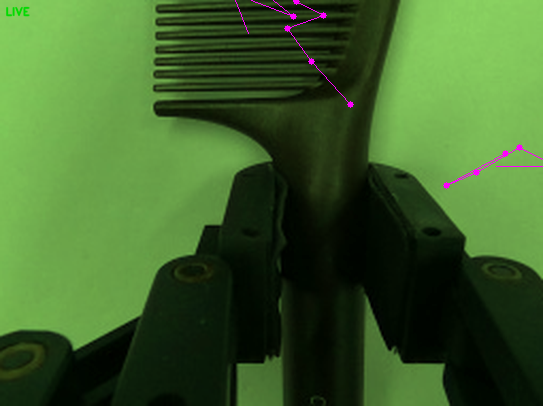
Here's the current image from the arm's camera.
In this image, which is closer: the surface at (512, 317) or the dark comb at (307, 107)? surface at (512, 317)
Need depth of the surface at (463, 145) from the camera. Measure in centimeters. 10.0
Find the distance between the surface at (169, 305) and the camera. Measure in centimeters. 6.4
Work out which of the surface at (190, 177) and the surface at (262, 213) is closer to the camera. surface at (262, 213)
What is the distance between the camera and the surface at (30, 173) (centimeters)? 10.6
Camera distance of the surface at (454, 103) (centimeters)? 9.8
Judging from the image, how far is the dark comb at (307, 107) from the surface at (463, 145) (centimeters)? 4.0
